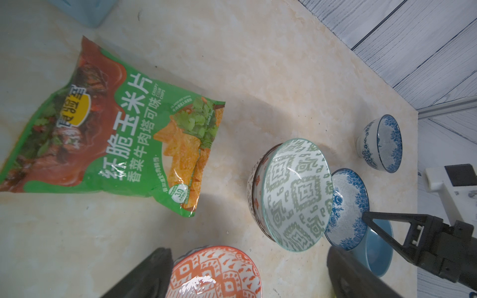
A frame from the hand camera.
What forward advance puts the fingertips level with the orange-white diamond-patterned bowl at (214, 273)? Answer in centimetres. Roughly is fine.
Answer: roughly 6 centimetres
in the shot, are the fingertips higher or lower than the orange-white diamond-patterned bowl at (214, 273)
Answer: higher
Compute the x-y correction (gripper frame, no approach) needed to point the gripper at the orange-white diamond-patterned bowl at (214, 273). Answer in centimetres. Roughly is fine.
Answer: left: 4 centimetres and down: 12 centimetres
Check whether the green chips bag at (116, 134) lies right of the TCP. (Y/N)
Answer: N
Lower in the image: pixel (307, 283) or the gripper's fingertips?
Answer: pixel (307, 283)
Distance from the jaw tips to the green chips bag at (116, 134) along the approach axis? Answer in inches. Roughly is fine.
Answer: roughly 3 inches
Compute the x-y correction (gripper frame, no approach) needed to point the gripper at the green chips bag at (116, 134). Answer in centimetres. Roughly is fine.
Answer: left: 11 centimetres and up: 4 centimetres
